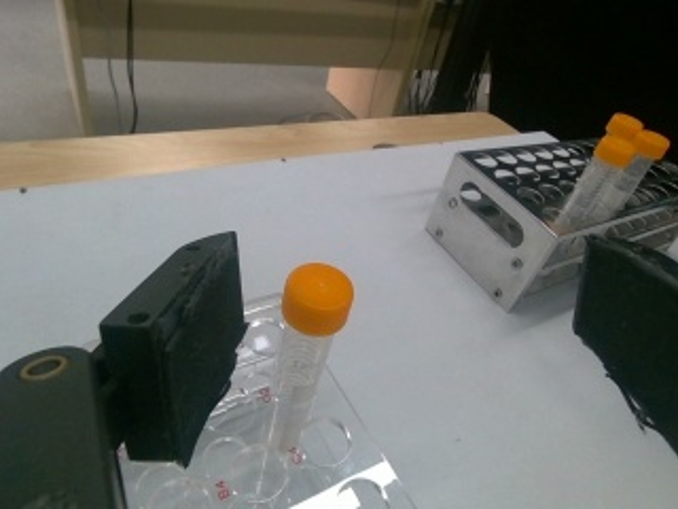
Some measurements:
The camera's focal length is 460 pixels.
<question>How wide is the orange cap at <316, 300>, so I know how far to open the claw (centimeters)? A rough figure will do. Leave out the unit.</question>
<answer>2</answer>
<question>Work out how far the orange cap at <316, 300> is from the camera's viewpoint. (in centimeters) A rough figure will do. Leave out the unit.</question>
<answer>13</answer>
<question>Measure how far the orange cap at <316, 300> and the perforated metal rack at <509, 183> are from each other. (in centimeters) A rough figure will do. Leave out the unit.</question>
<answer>24</answer>
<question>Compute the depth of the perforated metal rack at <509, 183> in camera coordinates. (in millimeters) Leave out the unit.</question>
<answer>327</answer>
